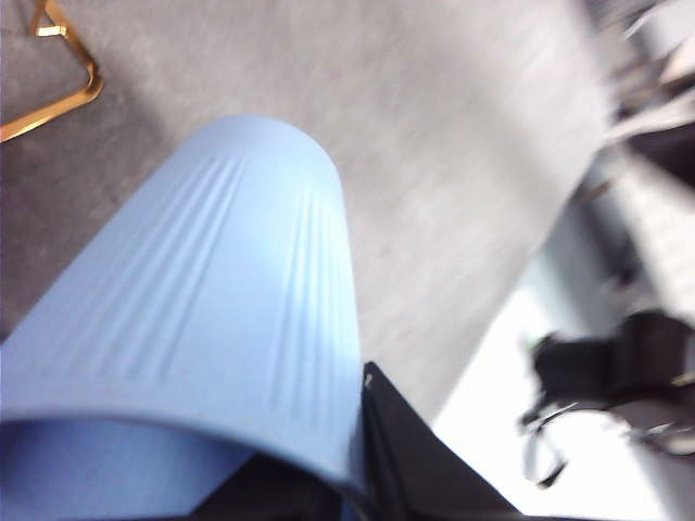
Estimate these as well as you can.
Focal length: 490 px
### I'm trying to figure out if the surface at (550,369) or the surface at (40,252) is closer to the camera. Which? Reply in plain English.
Weighing the surface at (550,369) against the surface at (40,252) for camera distance, the nearer is the surface at (40,252).

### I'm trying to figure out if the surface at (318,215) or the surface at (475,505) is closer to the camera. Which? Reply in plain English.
Weighing the surface at (318,215) against the surface at (475,505) for camera distance, the nearer is the surface at (475,505).

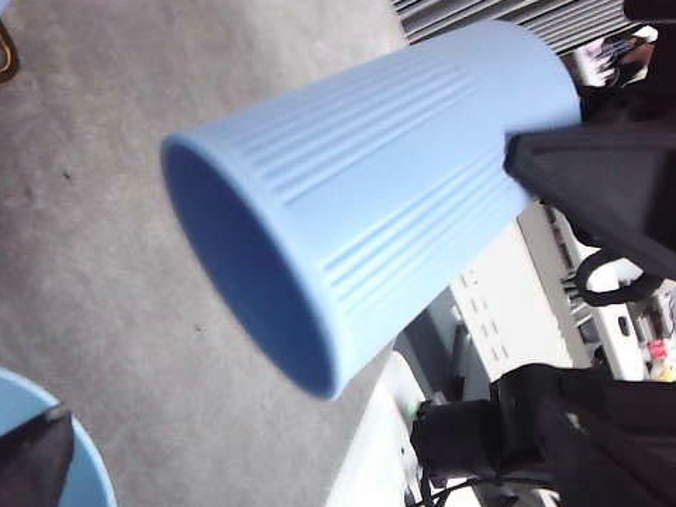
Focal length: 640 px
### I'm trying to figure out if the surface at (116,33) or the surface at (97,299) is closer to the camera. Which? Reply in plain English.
Weighing the surface at (116,33) against the surface at (97,299) for camera distance, the nearer is the surface at (97,299).

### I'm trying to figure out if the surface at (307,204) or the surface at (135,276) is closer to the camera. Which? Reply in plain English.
Weighing the surface at (307,204) against the surface at (135,276) for camera distance, the nearer is the surface at (307,204).

